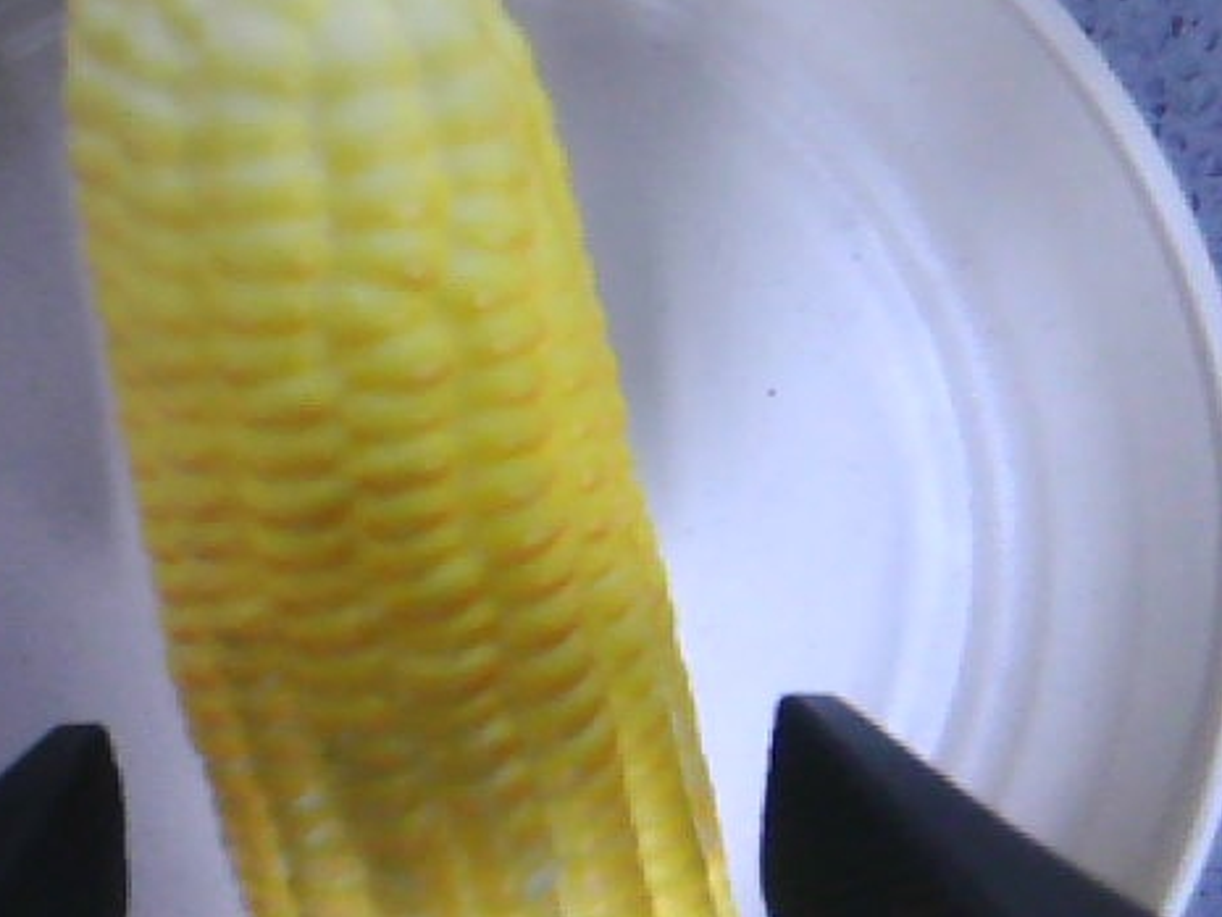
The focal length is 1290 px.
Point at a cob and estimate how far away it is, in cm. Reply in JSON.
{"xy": [371, 411], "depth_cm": 9.4}
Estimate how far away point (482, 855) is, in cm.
10.6
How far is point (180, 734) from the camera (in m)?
0.161
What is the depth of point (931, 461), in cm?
15.5
